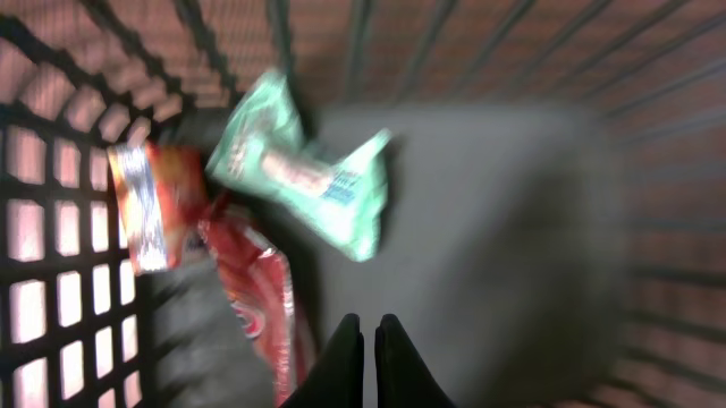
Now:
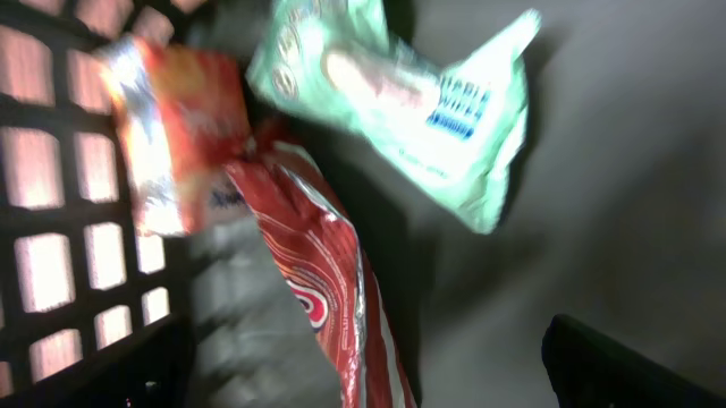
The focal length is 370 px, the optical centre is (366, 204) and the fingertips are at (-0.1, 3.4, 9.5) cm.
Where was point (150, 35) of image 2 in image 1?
[136, 137]
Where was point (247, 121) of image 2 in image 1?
[206, 194]
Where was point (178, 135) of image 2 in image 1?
[167, 204]
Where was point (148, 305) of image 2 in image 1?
[124, 328]
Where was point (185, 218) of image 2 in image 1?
[170, 258]
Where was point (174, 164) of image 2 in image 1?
[163, 223]
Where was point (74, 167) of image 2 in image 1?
[86, 227]
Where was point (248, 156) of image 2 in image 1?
[210, 217]
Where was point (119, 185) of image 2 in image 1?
[113, 238]
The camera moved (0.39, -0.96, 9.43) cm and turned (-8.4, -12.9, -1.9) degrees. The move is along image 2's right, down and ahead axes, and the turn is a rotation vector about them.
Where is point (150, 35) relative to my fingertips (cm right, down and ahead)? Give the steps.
Match in image 1: (136, 137)
Lens distortion: small
Corrected for the turn = (136, 137) rotated by (8.4, 12.9, 1.9) degrees = (236, 83)
Disparity in x = 236 − 150 = 86 px
Pixels from centre = 236 − 366 = -130 px
Depth = (focal length × move right − pixels from centre × move ahead) / disparity = (370 × 0.39 − (-130) × 9.43) / 86 = (144.3 − (-1225.9)) / 86 = 1370.2 / 86 = 15.9 cm
Right of the camera ≈ -9.4 cm
Down from the camera ≈ -7.4 cm
From the fingertips = (right, down, depth) − fingertips = (-9.4, -7.4, 15.9) − (-0.1, 3.4, 9.5) = (-9.3, -10.8, 6.4) cm
Between the fingers? no
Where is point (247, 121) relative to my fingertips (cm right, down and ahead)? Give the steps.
Match in image 1: (206, 194)
Lens distortion: small
Corrected for the turn = (206, 194) rotated by (8.4, 12.9, 1.9) degrees = (297, 138)
Disparity in x = 297 − 247 = 50 px
Pixels from centre = 297 − 366 = -69 px
Depth = (focal length × move right − pixels from centre × move ahead) / disparity = (370 × 0.39 − (-69) × 9.43) / 50 = (144.3 − (-650.67)) / 50 = 794.97 / 50 = 15.9 cm
Right of the camera = (x − centre x) × depth / focal length = (247 − 366) × 15.9 / 370 = -5.1 cm
Down from the camera = (y − centre y) × depth / focal length = (121 − 204) × 15.9 / 370 = -3.6 cm
From the fingertips = (right, down, depth) − fingertips = (-5.1, -3.6, 15.9) − (-0.1, 3.4, 9.5) = (-5.0, -7.0, 6.4) cm
Between the fingers? no
